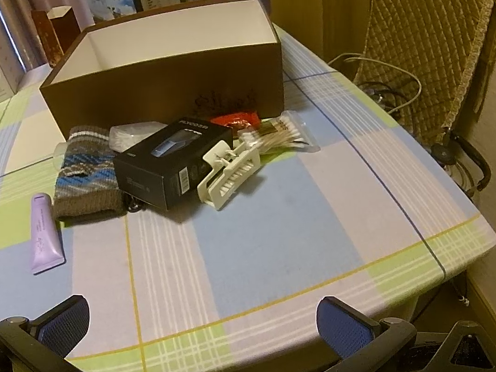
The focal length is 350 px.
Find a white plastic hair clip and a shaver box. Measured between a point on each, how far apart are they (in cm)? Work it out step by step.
White plastic hair clip: pixel (236, 165), depth ≈ 37.1 cm
Shaver box: pixel (163, 168), depth ≈ 35.1 cm
Difference in the image plane ≈ 7.6 cm
Depth difference = 37.1 − 35.1 = 2.0 cm
Straight-line distance = √(difference in the image plane² + depth difference²) = √(7.6² + 2.0²) = 7.9 cm
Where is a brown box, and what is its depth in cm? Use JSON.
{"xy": [208, 58], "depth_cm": 40.6}
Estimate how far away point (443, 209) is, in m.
0.322
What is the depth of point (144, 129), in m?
0.438
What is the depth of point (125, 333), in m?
0.311
